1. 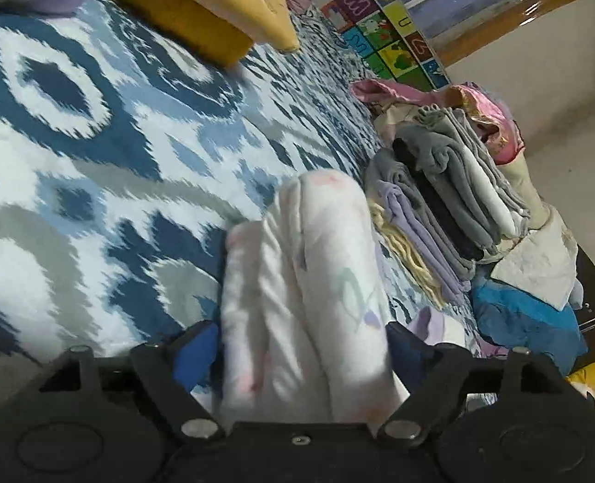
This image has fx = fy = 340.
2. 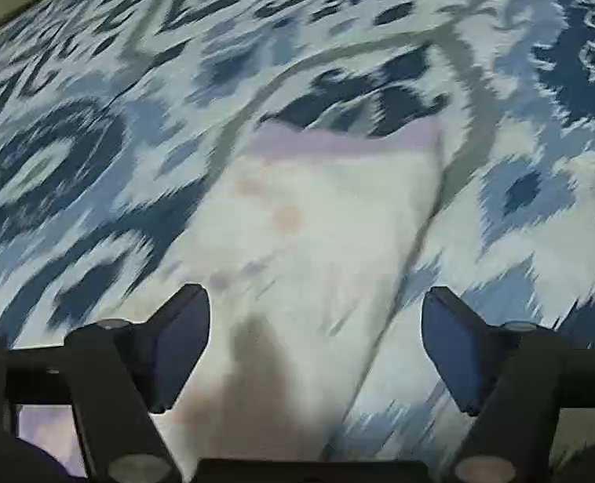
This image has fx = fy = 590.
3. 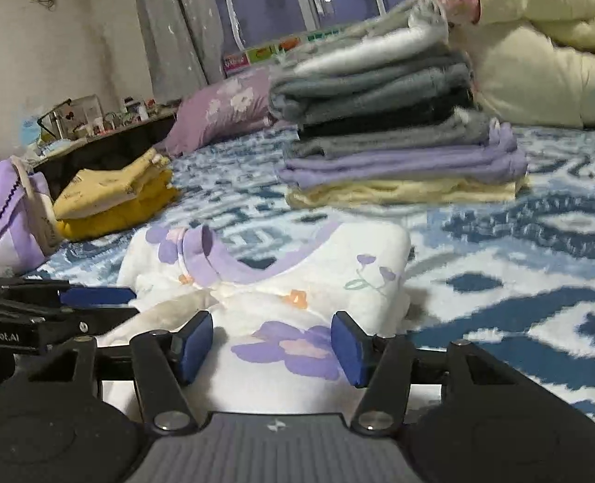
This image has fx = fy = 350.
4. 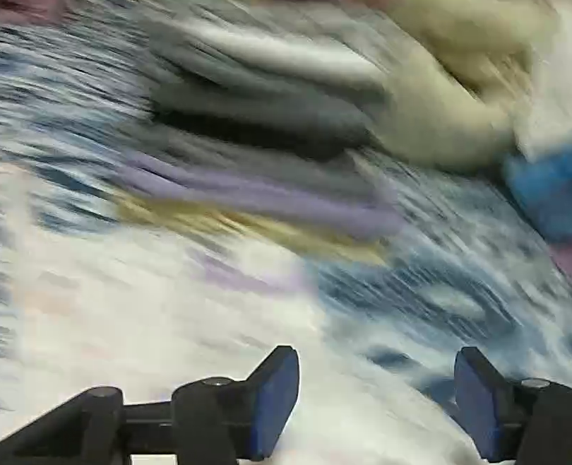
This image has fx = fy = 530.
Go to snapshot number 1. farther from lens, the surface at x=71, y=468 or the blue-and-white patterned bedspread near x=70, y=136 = the blue-and-white patterned bedspread near x=70, y=136
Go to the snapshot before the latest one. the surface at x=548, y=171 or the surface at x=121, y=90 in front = the surface at x=548, y=171
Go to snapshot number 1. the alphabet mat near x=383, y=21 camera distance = 133.4 cm
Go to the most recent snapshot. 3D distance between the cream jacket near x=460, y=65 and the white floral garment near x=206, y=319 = 72.1 cm
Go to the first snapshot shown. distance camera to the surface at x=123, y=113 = 16.4 cm
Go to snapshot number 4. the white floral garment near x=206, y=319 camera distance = 32.7 cm
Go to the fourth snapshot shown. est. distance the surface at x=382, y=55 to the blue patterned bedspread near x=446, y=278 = 23.5 cm
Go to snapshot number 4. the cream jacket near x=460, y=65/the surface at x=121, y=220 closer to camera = the surface at x=121, y=220
